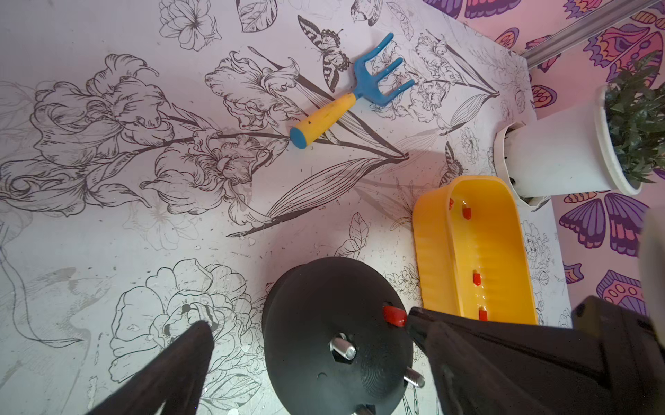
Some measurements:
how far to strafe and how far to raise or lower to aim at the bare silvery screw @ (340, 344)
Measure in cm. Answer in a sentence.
Move 1.2 centimetres right and 4.6 centimetres down.
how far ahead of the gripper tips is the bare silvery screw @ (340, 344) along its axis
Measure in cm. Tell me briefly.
Approximately 2.7 centimetres.
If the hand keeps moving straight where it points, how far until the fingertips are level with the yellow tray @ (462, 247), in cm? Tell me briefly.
About 24.5 centimetres, forward only.
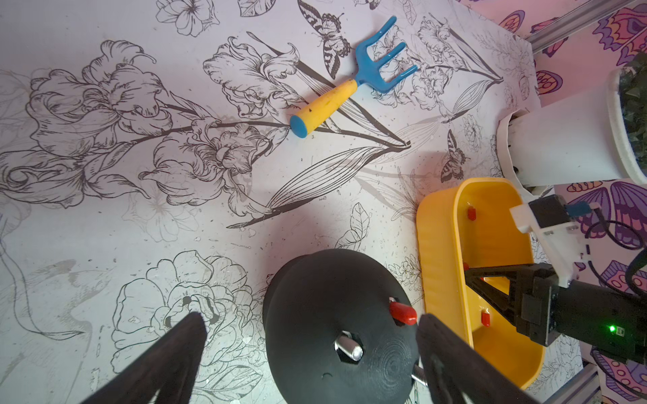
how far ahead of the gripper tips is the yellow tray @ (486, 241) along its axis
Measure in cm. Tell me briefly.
Approximately 23.3 centimetres.
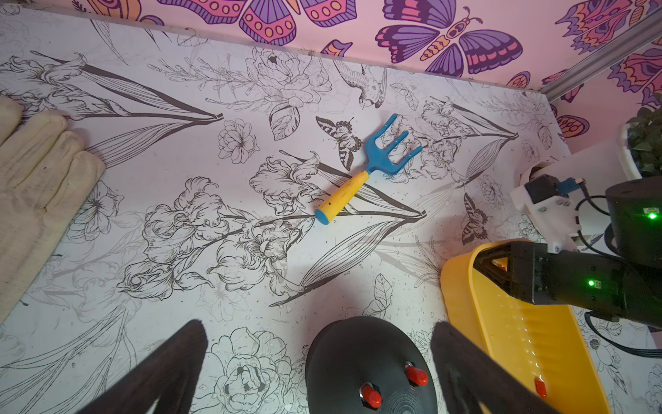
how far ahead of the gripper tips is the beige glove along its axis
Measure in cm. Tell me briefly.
Approximately 16.7 centimetres.
